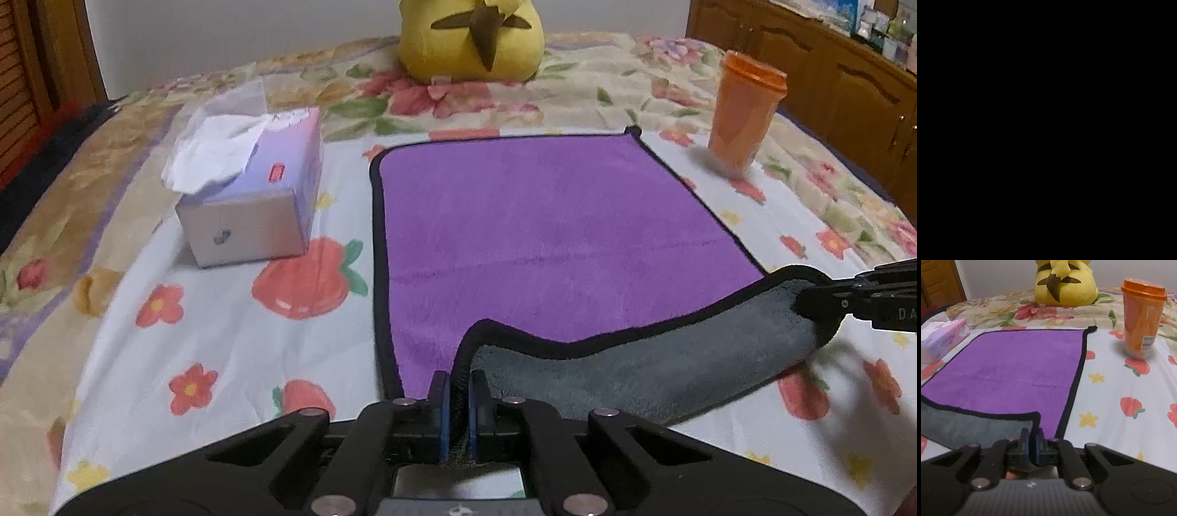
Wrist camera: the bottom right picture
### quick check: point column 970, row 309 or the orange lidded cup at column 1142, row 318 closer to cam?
orange lidded cup at column 1142, row 318

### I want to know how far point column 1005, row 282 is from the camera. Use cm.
149.0

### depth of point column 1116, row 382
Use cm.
24.6

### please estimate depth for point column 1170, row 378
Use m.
0.239

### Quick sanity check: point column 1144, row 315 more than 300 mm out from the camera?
no

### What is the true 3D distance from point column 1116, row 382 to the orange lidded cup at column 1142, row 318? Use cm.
11.5

